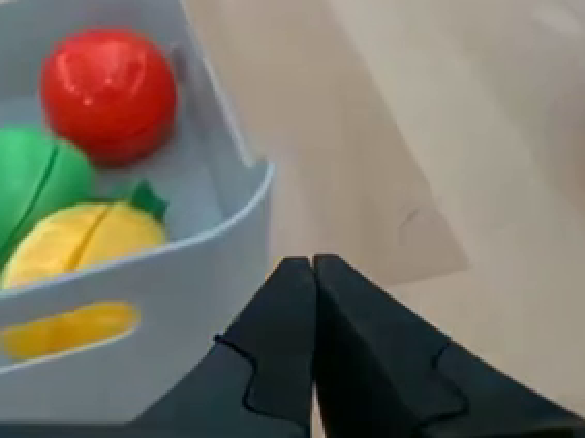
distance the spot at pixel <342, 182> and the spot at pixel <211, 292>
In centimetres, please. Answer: 11.2
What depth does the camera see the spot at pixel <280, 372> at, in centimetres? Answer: 6.8
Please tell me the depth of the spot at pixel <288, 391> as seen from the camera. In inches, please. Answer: 2.5
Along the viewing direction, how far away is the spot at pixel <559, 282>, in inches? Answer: 8.7
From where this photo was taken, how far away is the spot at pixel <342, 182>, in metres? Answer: 0.252
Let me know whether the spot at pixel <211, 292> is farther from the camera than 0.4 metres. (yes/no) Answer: No
